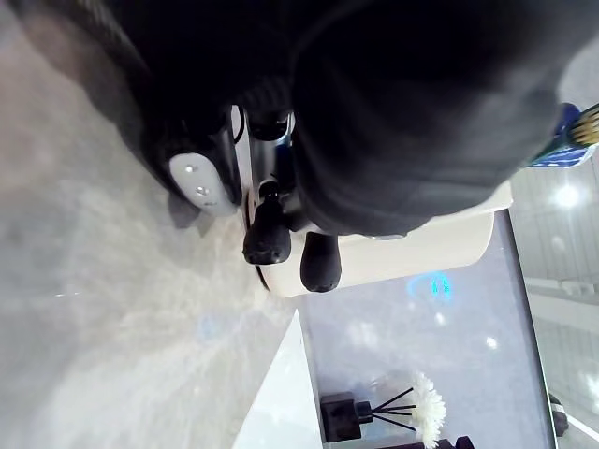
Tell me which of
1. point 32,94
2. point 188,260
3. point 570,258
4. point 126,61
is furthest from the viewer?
point 570,258

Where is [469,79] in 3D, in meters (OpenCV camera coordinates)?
(0.024, -0.023, 0.042)

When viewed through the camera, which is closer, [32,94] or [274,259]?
[32,94]

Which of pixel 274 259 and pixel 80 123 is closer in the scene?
pixel 80 123

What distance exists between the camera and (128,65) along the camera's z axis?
3.19 inches

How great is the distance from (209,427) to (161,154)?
10.2 centimetres

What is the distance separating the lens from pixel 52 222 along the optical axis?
57 mm

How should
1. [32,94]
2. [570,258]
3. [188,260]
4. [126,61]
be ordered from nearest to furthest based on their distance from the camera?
[32,94] < [126,61] < [188,260] < [570,258]

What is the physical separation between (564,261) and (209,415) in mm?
487

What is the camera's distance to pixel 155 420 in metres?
0.08

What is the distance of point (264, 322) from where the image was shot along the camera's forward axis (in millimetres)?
198

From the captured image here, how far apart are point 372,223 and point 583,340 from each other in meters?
0.50

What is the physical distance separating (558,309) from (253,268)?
1.447 ft

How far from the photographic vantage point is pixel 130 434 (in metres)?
0.07

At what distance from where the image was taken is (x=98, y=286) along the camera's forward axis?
0.07m

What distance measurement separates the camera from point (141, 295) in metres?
0.08

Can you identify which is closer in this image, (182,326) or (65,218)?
(65,218)

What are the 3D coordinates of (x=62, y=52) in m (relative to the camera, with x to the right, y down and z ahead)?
(-0.055, -0.040, 0.062)

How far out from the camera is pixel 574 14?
39mm

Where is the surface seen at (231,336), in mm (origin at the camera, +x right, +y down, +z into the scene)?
(-38, 51, 139)

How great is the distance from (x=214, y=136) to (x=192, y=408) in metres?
0.09

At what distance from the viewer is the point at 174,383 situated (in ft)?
0.30

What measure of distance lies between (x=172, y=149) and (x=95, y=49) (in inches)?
1.13
